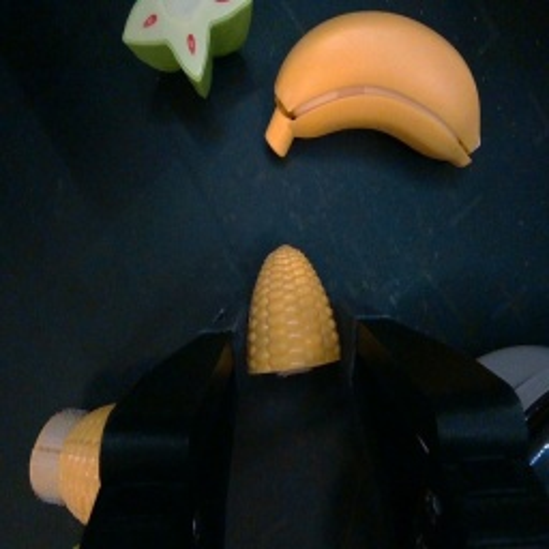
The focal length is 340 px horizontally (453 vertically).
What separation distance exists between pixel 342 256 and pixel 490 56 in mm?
101

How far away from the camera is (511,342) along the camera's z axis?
0.517ft

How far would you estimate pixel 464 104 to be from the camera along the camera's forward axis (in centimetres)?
13.4

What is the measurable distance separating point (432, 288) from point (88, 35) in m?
0.18

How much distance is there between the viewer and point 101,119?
0.16 meters

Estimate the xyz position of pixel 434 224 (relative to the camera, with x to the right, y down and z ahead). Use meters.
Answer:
(0.076, -0.018, 0.158)

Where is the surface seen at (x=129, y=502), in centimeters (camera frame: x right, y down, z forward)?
(-3.0, 3.5, 6.8)

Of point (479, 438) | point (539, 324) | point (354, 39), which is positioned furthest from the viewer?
point (539, 324)

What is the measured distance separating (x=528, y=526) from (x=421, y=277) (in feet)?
0.34

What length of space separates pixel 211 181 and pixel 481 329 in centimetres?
13.8

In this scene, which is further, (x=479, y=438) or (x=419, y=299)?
(x=419, y=299)

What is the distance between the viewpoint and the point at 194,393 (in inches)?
3.18

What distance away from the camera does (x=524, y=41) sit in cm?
15.9

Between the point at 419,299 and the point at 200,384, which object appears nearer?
the point at 200,384

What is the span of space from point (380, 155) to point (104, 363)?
5.90 inches

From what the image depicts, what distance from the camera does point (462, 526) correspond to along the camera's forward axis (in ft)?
0.21

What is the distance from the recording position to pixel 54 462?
135 millimetres

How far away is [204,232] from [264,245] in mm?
29

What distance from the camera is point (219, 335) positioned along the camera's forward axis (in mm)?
110

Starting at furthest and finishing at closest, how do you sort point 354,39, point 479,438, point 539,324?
point 539,324
point 354,39
point 479,438

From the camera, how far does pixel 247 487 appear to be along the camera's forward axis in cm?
15.9

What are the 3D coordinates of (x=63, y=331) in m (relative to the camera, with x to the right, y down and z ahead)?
(-0.100, 0.020, 0.158)

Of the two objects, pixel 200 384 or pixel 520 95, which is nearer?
pixel 200 384
